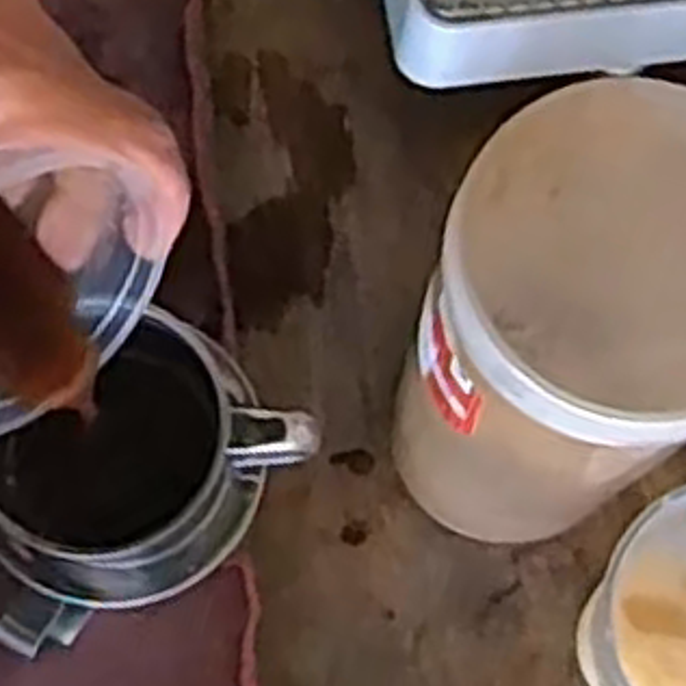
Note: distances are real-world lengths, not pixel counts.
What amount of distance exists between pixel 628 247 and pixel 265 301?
0.189m

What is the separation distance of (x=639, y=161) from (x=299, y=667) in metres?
0.237

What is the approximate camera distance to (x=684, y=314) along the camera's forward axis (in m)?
0.400

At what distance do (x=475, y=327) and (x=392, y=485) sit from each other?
0.200 metres

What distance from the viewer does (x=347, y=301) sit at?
1.797ft

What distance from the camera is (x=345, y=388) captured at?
0.539 m

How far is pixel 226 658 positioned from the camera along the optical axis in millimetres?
506

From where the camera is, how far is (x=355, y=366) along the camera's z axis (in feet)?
1.775

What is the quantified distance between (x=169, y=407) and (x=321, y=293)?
0.117 meters

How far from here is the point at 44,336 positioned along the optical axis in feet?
1.252

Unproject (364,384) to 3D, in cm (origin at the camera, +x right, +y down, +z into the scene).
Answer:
(0.8, 1.6, 54.0)

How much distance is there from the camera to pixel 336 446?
0.533 meters

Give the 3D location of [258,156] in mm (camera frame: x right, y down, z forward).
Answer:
(-34, -75, 566)

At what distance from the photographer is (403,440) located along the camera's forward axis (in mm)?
521

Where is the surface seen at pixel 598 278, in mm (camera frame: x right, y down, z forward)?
(74, -19, 404)

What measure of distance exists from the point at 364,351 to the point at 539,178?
21.1 centimetres

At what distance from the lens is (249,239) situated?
0.556 metres

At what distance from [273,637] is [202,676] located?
30mm
